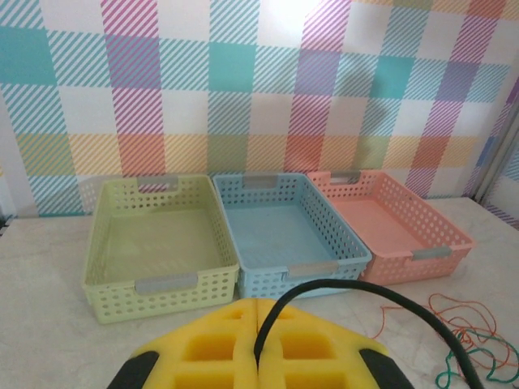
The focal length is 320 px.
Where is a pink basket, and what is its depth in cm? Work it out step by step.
Position in the image: (415, 243)
Edge pixels: (309, 173), (439, 277)
Size in pixels = √((439 − 309)² + (277 − 173)²) = 166 px
Physical size ≈ 32.8 cm
Distance from the camera = focal length × physical size / size in pixels = 320 × 32.8 / 166 = 63.2 cm
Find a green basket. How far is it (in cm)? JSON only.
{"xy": [160, 257], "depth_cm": 56.2}
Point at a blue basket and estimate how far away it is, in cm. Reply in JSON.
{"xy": [293, 241], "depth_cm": 63.4}
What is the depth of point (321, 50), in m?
0.624
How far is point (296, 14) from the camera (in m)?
0.581
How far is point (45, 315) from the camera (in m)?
0.443
